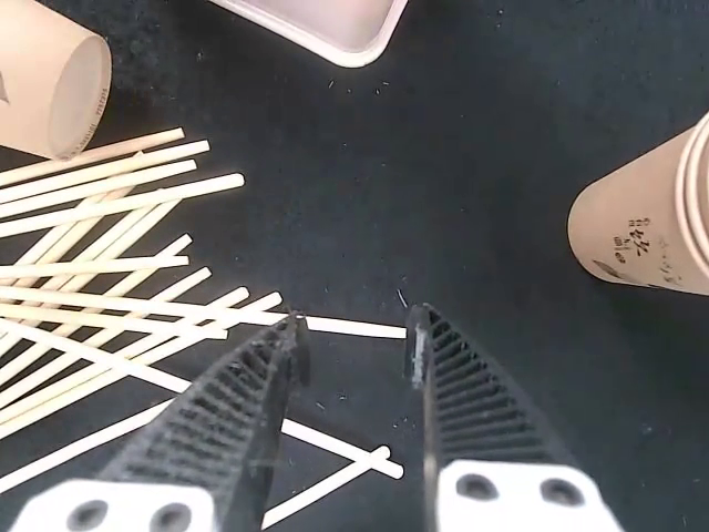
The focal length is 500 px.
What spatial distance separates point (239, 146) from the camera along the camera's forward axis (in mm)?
230

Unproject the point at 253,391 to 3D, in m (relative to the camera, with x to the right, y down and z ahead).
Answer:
(-0.019, 0.027, 0.103)

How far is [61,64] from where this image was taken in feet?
0.55

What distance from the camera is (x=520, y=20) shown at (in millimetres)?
243

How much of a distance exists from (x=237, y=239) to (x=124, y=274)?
51mm

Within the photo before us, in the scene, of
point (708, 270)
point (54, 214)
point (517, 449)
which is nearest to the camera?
point (517, 449)

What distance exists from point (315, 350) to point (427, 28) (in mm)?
160

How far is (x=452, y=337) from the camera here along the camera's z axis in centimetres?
12.0

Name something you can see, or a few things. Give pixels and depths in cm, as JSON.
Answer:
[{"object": "stacked paper cups", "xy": [647, 216], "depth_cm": 18.0}]

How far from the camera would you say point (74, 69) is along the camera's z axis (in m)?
0.17

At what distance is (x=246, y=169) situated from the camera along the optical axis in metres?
0.23

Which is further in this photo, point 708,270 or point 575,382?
point 575,382

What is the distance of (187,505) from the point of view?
0.07 metres

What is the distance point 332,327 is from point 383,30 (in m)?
0.14

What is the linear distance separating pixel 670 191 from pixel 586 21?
0.408 ft

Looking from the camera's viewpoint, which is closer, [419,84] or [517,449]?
[517,449]

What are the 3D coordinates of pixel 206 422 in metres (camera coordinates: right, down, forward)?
(-0.026, 0.030, 0.094)

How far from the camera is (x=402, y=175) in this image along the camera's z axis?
23.5 centimetres
